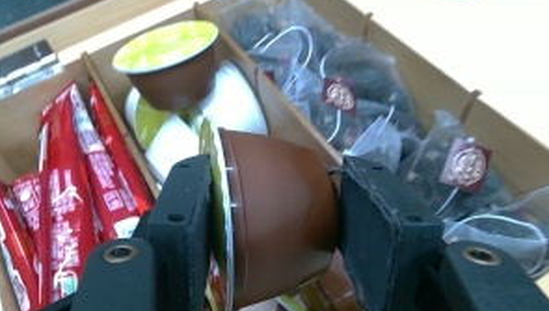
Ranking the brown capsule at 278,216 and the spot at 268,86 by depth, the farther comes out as the spot at 268,86.
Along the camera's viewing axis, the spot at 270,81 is 194 mm out.
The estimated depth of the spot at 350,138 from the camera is 195 mm.
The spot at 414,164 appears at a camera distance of 192 mm.
